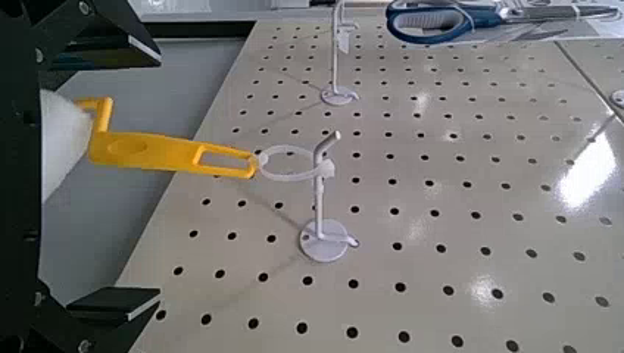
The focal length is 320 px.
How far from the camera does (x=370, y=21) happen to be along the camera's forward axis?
461mm

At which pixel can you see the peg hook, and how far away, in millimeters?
(317, 159), 153 millimeters

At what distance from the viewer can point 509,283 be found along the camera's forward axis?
0.637ft

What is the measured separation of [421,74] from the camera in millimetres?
356

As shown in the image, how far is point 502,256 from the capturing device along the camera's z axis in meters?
0.206

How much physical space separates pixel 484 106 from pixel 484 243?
160 millimetres

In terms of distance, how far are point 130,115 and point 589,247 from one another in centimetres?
45.7

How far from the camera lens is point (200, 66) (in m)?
0.456

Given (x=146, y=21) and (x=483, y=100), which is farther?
(x=146, y=21)

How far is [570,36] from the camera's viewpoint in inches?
9.12

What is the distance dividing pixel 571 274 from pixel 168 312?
0.250 meters

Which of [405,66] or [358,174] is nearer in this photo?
[358,174]

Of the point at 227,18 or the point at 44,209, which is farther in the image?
the point at 227,18

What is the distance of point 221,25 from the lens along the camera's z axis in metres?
0.499

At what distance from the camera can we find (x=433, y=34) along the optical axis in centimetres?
25.9

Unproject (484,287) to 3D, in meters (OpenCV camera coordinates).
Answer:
(0.105, 0.067, 0.193)

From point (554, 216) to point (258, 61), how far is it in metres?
0.345

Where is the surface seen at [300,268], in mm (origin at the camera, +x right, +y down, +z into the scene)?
(-8, 59, 208)
